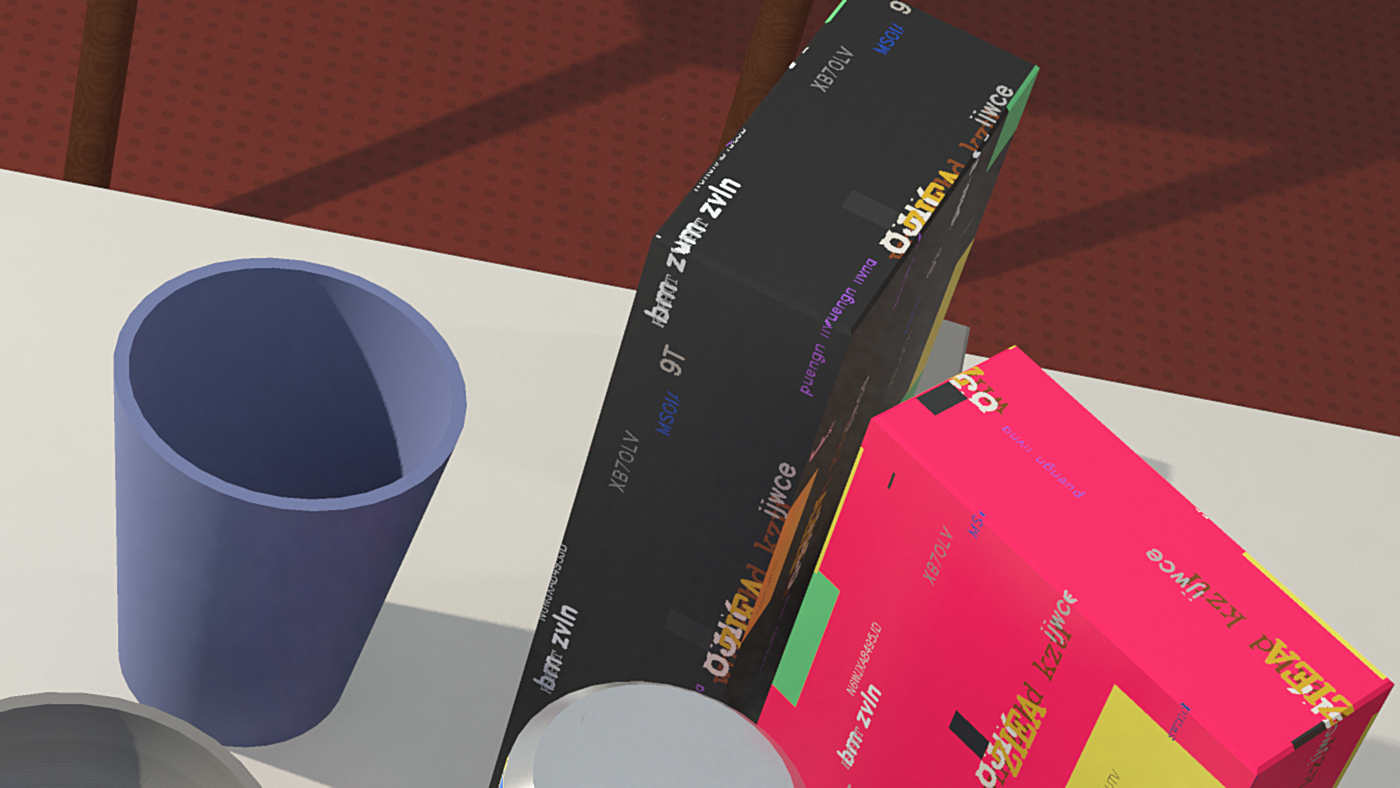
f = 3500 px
distant one of the spot at [962, 679], the cup seen at [280, 419]: the cup seen at [280, 419]
the spot at [757, 689] distance from lens: 28.6 inches
range to the spot at [947, 9]: 99.9 inches
camera-to-spot at [350, 308] distance: 28.5 inches
